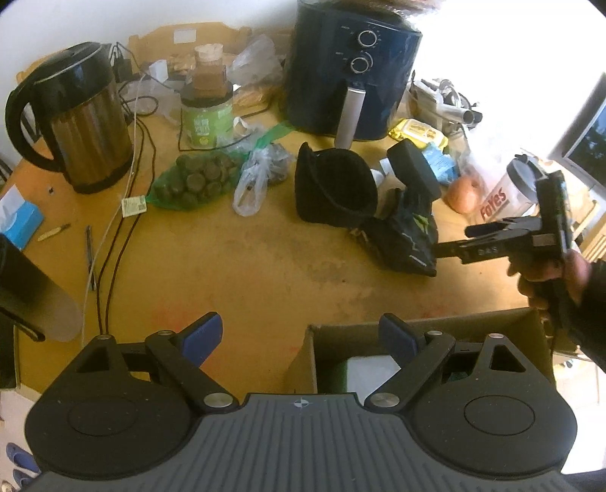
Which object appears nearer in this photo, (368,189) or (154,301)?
(154,301)

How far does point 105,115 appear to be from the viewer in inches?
13.29

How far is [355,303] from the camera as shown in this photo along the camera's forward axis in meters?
0.376

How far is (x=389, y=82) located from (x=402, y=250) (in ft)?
1.021

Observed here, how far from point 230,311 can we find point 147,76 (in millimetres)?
587

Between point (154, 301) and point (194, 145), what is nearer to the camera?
point (154, 301)

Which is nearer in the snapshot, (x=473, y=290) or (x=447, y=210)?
(x=473, y=290)

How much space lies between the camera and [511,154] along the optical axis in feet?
1.611

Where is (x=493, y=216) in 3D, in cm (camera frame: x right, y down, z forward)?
(35.8, -6.4, 43.2)

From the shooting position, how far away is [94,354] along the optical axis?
0.073m

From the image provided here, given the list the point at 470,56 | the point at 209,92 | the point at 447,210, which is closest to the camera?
the point at 209,92

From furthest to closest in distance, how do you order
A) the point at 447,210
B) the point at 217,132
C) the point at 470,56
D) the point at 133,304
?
the point at 470,56 → the point at 447,210 → the point at 217,132 → the point at 133,304

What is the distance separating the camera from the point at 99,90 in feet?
0.966

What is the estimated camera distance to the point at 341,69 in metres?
0.409

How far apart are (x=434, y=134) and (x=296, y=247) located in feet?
1.461

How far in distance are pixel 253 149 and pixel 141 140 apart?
259 mm

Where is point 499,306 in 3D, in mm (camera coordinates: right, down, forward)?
(358, 101, 407)

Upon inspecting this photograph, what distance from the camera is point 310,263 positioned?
399 millimetres

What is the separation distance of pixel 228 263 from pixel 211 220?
0.259ft

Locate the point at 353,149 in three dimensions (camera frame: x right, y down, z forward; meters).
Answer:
(0.109, -0.207, 0.546)

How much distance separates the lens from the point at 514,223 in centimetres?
27.9

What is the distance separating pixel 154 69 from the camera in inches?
19.69

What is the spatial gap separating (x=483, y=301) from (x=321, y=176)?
351mm
